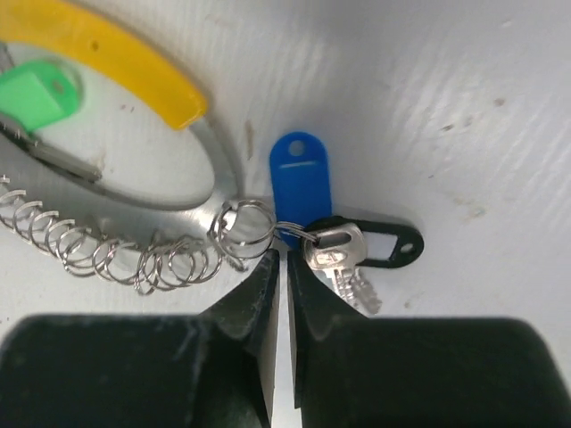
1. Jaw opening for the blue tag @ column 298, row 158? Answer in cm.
The blue tag @ column 298, row 158: about 2 cm.
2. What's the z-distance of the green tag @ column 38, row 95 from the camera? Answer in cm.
Around 13 cm.
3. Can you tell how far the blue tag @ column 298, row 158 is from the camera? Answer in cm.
13 cm from the camera.
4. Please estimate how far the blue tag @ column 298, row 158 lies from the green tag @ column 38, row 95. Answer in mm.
approx 104 mm
